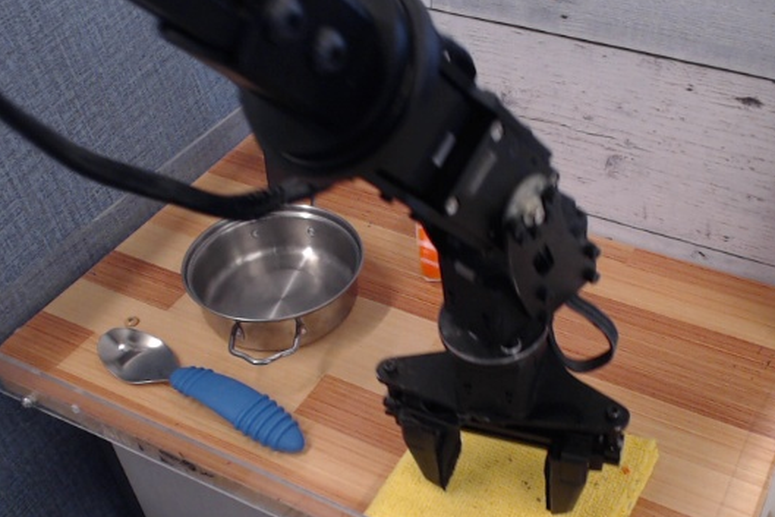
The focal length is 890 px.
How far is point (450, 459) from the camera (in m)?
0.403
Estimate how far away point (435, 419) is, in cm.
36.7
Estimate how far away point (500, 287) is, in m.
0.282
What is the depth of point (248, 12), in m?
0.163
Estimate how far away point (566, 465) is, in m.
0.350
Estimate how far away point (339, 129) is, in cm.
19.1
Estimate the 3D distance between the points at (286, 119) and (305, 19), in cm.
2.7
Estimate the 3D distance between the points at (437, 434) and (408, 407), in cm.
1.7
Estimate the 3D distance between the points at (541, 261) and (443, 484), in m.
0.142
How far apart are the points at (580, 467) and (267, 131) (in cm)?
20.1
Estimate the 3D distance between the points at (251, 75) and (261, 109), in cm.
3.1
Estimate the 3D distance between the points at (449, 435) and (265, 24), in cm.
25.0
